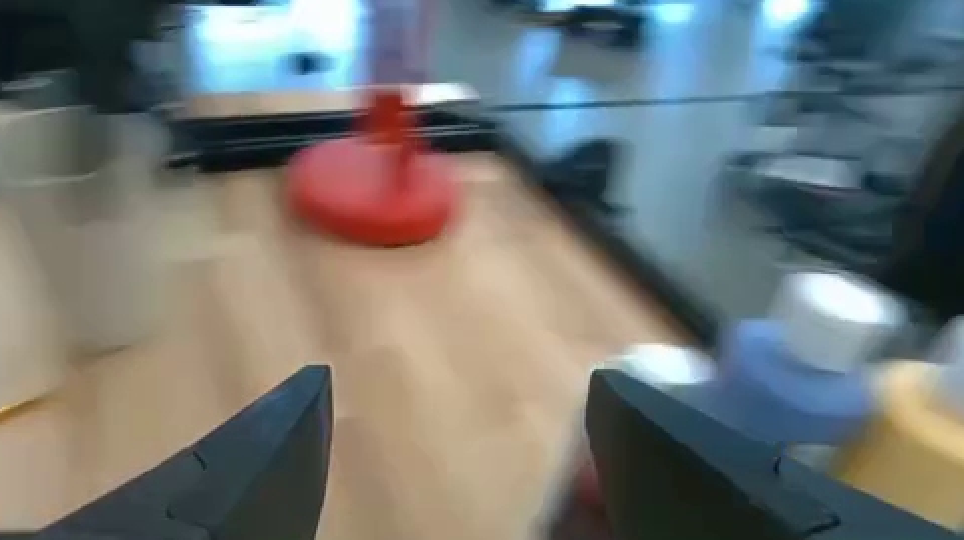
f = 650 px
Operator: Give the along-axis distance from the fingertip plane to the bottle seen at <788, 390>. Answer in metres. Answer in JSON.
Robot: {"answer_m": 0.096}
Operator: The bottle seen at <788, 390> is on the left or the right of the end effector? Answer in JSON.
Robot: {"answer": "right"}
